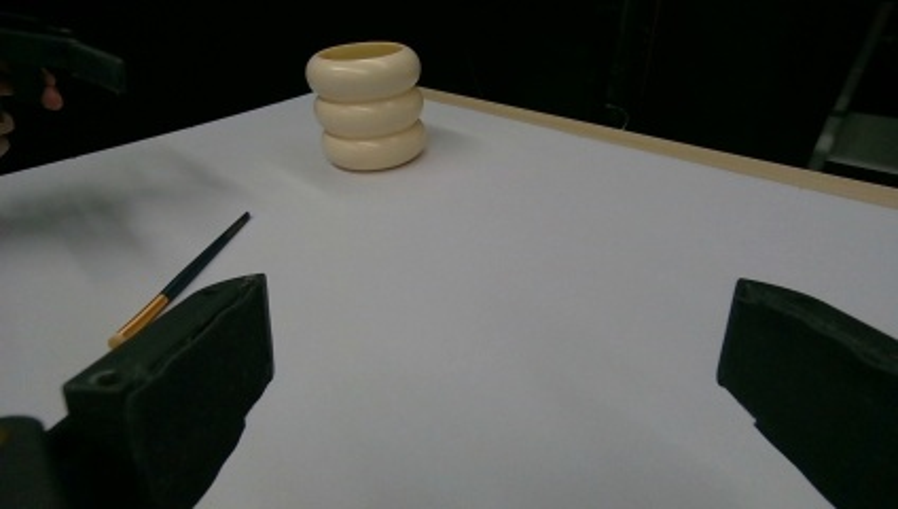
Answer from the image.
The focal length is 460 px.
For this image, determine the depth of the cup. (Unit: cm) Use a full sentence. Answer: The estimated depth of the cup from the camera is 38.5 cm.
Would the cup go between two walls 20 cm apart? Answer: yes
